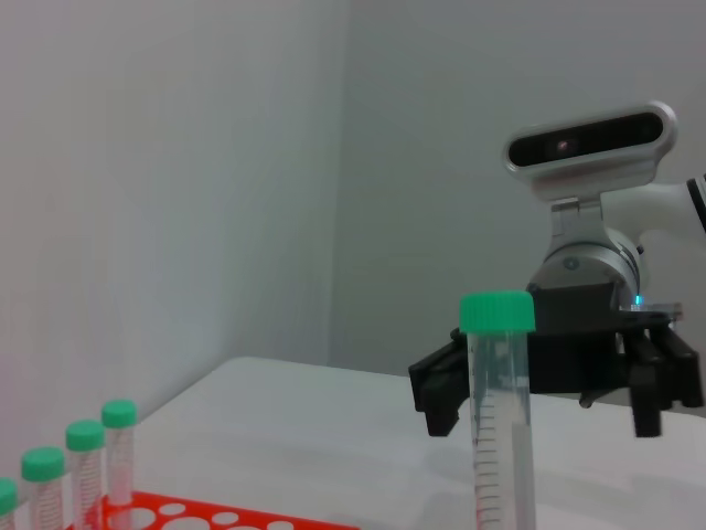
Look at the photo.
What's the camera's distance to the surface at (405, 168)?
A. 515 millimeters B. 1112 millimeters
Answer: B
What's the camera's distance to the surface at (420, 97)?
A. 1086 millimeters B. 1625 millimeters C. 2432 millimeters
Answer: A
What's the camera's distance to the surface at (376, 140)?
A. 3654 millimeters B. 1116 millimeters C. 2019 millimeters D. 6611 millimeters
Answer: B
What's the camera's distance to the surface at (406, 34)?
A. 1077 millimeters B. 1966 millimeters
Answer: A
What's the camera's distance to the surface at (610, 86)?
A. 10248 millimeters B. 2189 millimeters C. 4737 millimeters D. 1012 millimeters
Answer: D
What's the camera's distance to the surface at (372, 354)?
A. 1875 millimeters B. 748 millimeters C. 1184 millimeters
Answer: C
